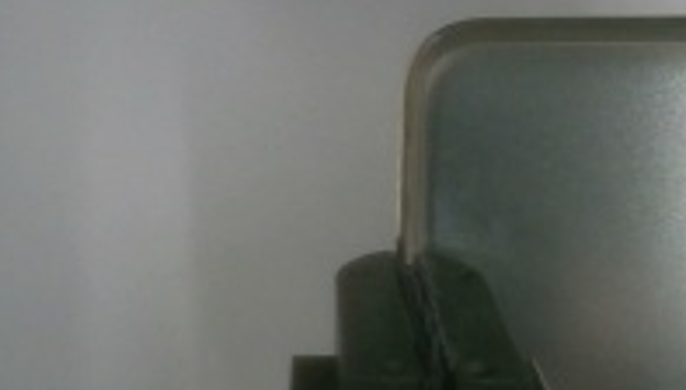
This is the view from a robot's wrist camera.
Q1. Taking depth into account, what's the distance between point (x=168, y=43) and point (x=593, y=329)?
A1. 14.8 centimeters

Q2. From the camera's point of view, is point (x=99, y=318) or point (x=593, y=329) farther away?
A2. Point (x=99, y=318)

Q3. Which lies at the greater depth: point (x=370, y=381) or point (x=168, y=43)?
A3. Point (x=168, y=43)

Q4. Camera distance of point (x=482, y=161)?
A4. 9.3 centimeters

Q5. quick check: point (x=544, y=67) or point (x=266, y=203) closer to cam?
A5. Point (x=544, y=67)

